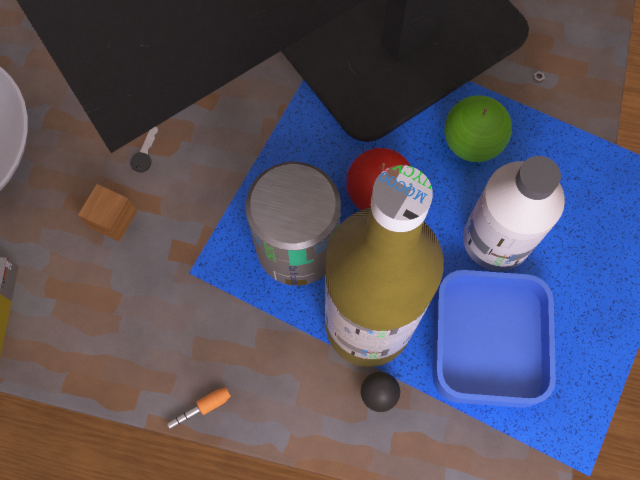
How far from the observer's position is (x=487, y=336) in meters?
0.653

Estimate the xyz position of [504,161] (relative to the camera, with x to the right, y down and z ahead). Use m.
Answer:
(0.175, -0.074, 0.711)

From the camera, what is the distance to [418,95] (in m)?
0.723

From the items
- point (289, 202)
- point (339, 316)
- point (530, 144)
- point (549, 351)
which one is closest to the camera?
point (339, 316)

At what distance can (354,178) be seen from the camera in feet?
2.149

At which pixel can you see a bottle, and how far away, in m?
(514, 213), 0.572 m

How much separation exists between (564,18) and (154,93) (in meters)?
0.434

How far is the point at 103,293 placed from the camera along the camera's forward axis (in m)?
0.671

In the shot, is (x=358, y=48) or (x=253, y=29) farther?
(x=358, y=48)

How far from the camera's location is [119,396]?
25.27 inches

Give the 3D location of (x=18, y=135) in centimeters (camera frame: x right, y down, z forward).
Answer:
(-28.1, -9.7, 69.9)

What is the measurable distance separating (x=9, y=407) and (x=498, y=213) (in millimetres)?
972

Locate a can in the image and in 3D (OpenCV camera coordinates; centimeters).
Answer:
[293,221], at (-2.0, -1.4, 57.5)

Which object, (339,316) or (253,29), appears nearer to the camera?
(339,316)

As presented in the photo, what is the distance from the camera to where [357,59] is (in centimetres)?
73.6

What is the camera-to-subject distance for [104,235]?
2.261ft

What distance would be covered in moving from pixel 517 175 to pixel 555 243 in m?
0.153

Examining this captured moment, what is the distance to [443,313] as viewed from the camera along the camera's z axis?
0.635m

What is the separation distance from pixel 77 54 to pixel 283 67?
29.0 cm
